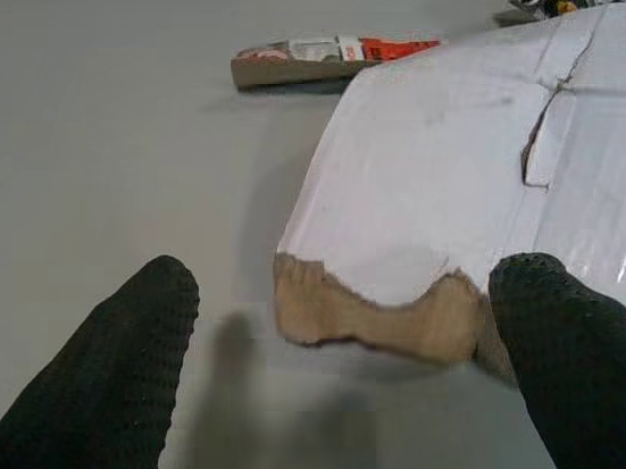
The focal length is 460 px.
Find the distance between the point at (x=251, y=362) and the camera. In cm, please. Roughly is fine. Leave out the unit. 15
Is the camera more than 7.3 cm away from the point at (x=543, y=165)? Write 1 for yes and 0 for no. 1
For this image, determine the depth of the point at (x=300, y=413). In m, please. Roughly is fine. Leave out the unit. 0.14
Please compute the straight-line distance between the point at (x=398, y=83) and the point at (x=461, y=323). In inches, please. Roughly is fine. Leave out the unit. 4
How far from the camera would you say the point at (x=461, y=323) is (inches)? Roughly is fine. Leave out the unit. 6
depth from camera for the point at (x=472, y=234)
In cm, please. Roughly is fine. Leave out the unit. 15
